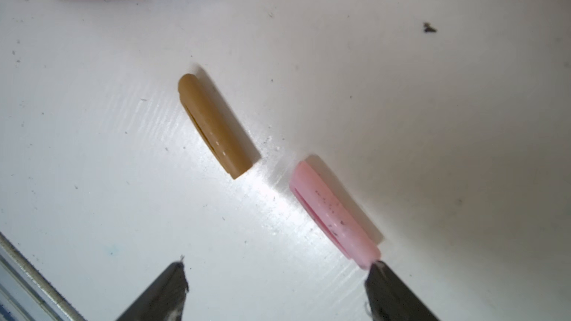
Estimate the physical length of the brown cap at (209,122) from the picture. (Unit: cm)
5.7

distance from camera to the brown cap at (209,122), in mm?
132

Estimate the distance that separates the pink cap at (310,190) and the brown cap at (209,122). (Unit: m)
0.063

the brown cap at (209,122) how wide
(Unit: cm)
1.5

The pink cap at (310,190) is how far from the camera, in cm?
13.3

